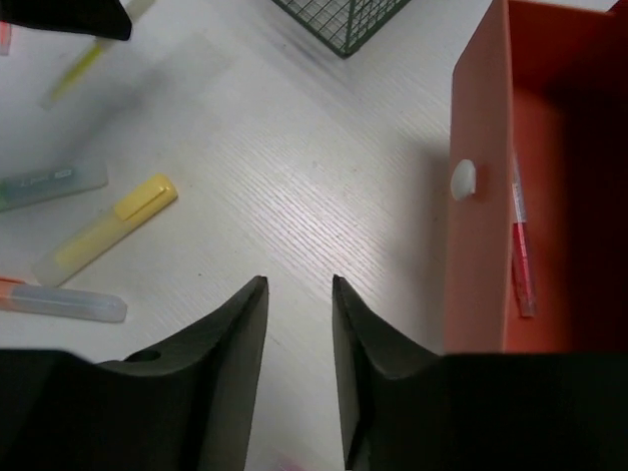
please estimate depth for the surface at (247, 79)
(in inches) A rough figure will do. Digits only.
13
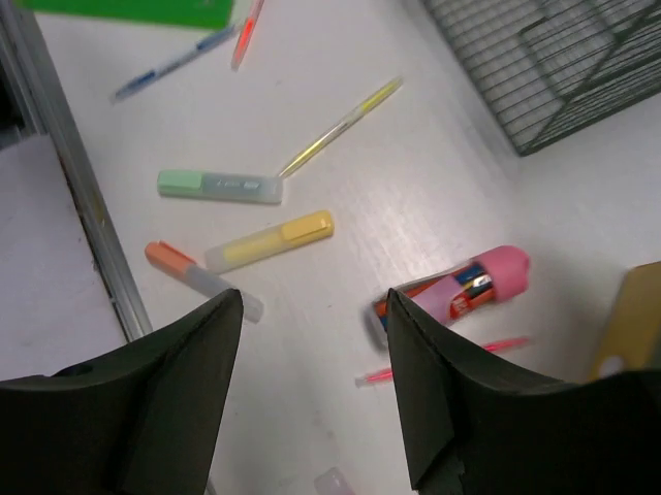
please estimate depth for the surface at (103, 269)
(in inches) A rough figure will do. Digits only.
15
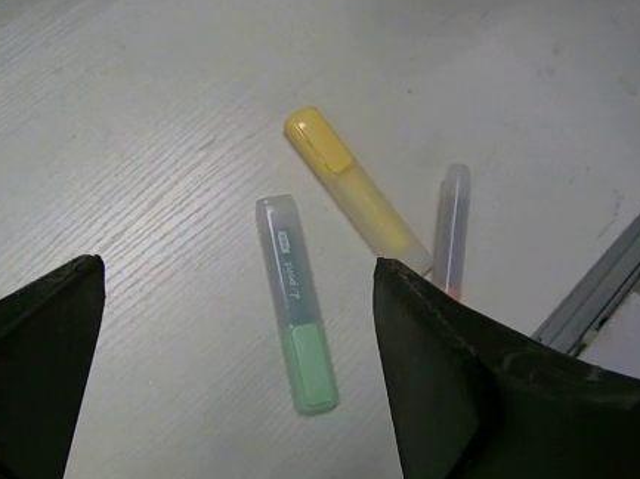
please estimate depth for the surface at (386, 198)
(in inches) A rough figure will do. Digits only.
14
